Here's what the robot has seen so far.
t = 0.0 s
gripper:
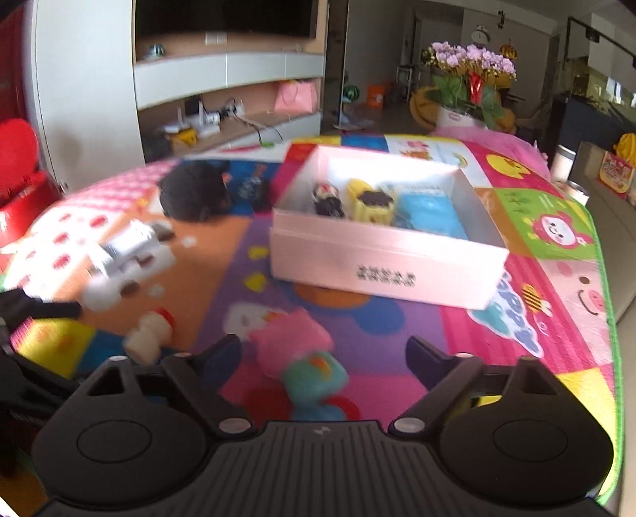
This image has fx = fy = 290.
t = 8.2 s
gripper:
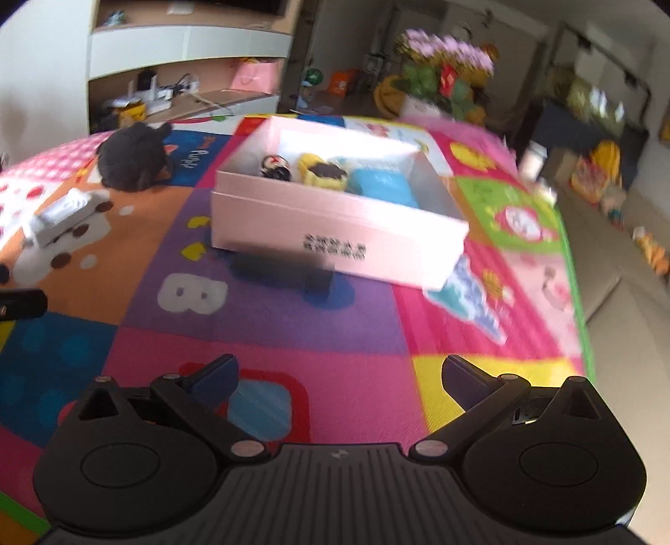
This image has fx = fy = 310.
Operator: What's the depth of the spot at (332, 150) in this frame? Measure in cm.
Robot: around 36.4 centimeters
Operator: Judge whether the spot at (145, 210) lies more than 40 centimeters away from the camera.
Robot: nope
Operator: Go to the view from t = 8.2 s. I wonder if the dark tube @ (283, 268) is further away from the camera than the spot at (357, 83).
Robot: nope
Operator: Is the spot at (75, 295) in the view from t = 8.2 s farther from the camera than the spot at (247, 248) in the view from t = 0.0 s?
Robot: nope
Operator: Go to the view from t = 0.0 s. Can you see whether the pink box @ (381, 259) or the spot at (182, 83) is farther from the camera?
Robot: the spot at (182, 83)
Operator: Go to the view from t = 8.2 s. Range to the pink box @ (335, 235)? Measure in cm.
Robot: around 22.9 centimeters
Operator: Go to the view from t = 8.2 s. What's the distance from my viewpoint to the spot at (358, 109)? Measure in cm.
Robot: around 320.3 centimeters
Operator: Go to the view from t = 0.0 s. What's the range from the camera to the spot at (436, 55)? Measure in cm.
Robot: around 97.1 centimeters
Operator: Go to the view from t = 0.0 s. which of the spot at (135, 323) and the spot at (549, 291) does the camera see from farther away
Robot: the spot at (549, 291)
